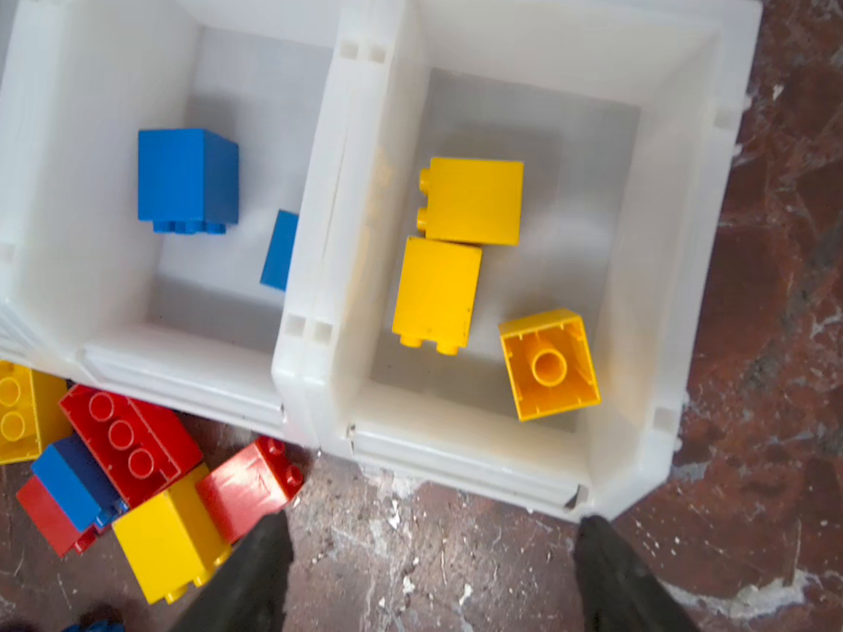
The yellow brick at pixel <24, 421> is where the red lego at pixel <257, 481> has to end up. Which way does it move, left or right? left
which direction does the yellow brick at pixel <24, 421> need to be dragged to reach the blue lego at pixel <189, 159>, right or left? right
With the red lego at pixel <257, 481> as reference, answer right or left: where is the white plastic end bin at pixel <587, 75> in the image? right
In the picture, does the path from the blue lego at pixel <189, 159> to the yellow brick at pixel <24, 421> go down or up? down
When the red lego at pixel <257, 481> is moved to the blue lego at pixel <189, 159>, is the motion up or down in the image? up
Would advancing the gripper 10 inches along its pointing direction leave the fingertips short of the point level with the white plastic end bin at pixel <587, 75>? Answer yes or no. No
